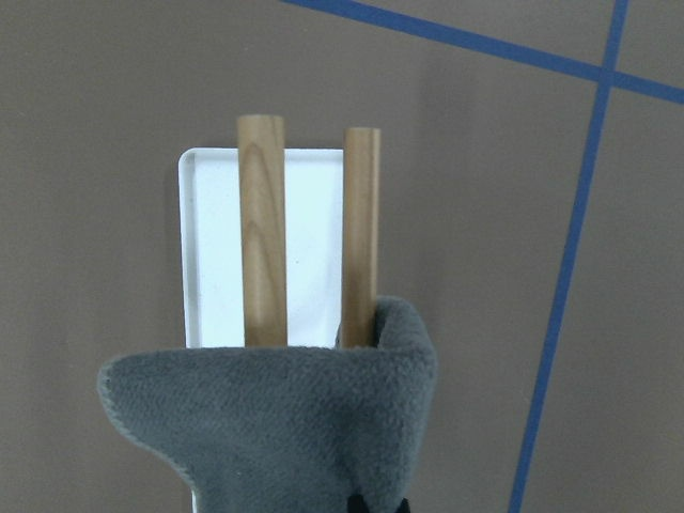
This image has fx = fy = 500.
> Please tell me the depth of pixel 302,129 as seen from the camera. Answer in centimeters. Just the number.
28.8
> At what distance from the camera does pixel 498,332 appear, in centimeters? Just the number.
33.7
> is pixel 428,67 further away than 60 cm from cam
no
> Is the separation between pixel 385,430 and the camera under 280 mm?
yes
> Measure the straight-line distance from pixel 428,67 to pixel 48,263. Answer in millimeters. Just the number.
243
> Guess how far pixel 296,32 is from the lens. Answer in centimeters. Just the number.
28.0
